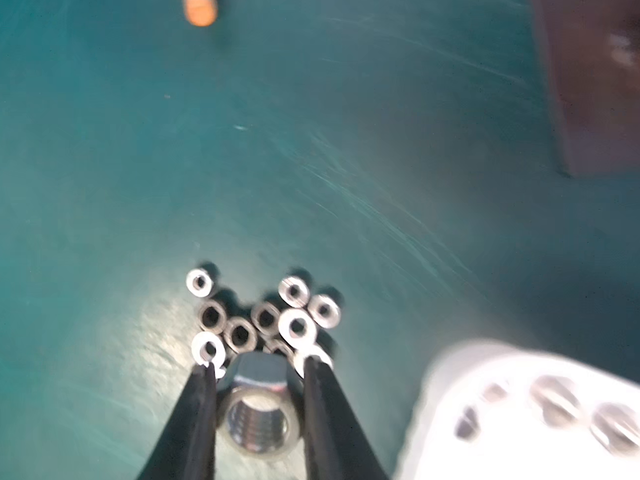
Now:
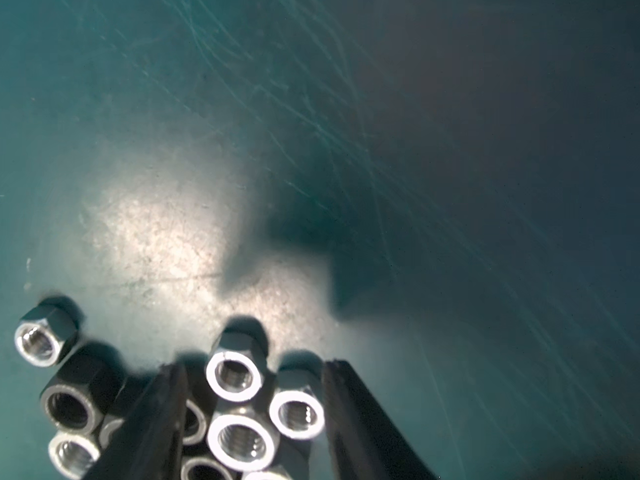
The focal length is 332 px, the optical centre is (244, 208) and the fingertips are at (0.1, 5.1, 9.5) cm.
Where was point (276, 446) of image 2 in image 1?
[316, 330]
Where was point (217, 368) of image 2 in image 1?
[288, 288]
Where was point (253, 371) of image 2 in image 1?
[304, 292]
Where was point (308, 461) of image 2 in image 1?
[331, 338]
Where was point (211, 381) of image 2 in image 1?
[284, 296]
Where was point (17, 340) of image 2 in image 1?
[188, 279]
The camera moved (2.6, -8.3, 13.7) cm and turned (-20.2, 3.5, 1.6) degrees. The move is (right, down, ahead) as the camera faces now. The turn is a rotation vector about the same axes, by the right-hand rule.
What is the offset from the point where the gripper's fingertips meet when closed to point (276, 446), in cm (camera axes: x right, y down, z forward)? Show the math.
Match in image 1: (316, 330)
Lens distortion: small
Corrected for the turn = (316, 330) rotated by (20.2, -3.5, -1.6) degrees = (293, 206)
Disparity in y = 206 - 446 = -240 px
Pixels from centre = 206 - 208 = -2 px
Depth = (focal length * move down - pixels from centre * move ahead) / disparity = (332 * (-8.3) - (-2) * 13.7) / (-240) = (-2755.6 - (-27.4)) / (-240) = -2728.2 / (-240) = 11.4 cm
Right of the camera: about 1.1 cm
Down from the camera: about 7.6 cm
From the fingertips = (right, down, depth) - fingertips = (1.1, 7.6, 11.4) - (0.1, 5.1, 9.5) = (1.0, 2.5, 1.9) cm
Would the fingertips close on that exact spot? no
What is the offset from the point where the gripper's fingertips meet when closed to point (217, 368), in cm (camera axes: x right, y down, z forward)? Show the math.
Match in image 1: (288, 288)
Lens distortion: small
Corrected for the turn = (288, 288) rotated by (20.2, -3.5, -1.6) degrees = (267, 168)
Disparity in y = 168 - 368 = -200 px
Pixels from centre = 168 - 208 = -40 px
Depth = (focal length * move down - pixels from centre * move ahead) / disparity = (332 * (-8.3) - (-40) * 13.7) / (-200) = (-2755.6 - (-548)) / (-200) = -2207.6 / (-200) = 11.0 cm
Right of the camera: about -0.9 cm
Down from the camera: about 5.0 cm
From the fingertips = (right, down, depth) - fingertips = (-0.9, 5.0, 11.0) - (0.1, 5.1, 9.5) = (-1.0, -0.1, 1.5) cm
Would the fingertips close on that exact spot? maybe
